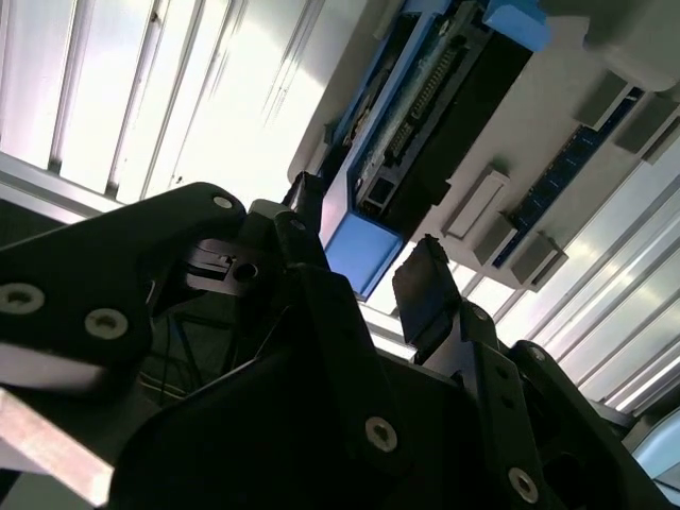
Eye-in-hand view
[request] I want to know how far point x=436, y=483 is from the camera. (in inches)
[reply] 2.7
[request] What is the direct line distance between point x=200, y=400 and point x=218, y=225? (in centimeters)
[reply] 4.3
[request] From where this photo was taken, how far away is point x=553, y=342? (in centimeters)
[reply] 37.6
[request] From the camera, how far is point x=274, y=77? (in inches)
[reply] 10.5
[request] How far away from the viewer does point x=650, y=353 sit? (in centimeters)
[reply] 38.3
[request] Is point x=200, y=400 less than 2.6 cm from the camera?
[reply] no
